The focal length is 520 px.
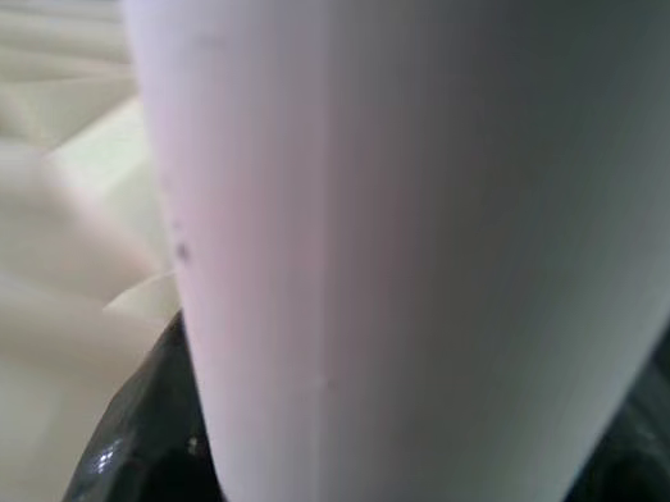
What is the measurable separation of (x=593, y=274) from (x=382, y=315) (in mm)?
21

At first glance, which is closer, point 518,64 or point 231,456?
point 518,64

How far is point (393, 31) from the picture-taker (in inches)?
1.51

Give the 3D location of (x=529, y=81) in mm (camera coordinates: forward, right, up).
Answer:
(39, 15, 13)

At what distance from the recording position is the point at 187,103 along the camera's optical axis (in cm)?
4.7

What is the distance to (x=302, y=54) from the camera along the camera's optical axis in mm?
40

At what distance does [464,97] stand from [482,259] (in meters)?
0.01

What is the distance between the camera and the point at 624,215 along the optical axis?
4.8 cm

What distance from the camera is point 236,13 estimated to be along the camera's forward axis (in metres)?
0.04

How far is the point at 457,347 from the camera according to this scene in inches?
2.02

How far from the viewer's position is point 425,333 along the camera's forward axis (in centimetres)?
5.0

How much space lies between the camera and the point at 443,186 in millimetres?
43

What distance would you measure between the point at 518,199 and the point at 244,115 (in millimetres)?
24

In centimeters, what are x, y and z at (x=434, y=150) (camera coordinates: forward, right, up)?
(4.2, 0.8, 0.8)

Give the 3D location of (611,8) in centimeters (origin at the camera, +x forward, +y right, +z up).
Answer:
(3.8, 2.0, 1.7)

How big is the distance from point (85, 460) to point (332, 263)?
0.04m

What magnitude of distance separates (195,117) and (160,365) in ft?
0.11

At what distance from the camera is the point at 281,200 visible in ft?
0.15
